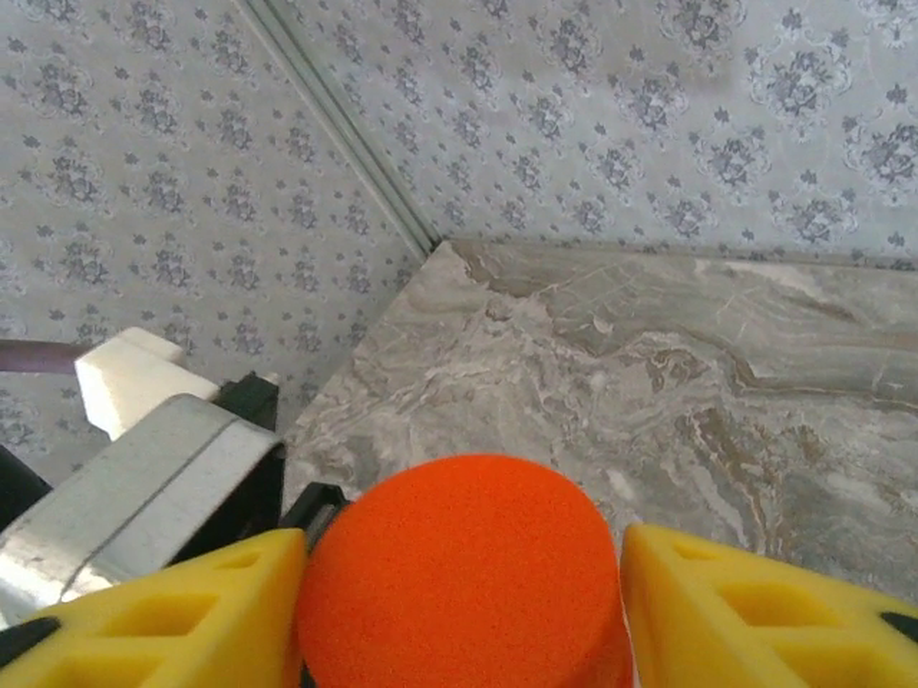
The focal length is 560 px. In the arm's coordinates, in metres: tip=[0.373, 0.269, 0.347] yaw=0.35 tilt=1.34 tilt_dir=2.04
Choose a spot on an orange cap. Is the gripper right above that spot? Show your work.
Orange cap: at (469, 572)
Where the gripper would land: (467, 556)
Error right in the image ≈ 0.006 m
Error up in the image ≈ -0.010 m
Image right, in the arm's axes = (cos(yaw), sin(yaw)) = (cos(0.35), sin(0.35)) = (0.939, 0.343)
Image up, in the arm's axes = (-sin(yaw), cos(yaw)) = (-0.343, 0.939)
Move = error right × image right + error up × image up = 0.006 × (0.939, 0.343) + (-0.010) × (-0.343, 0.939) = (0.009, -0.007) m
Target = tip + move = (0.373, 0.269) + (0.009, -0.007) = (0.382, 0.262) m
Distance to move = √(0.009² + (-0.007)²) = 0.011 m
Lined up (within 0.02 m)? 0.011 < 0.02, so yes
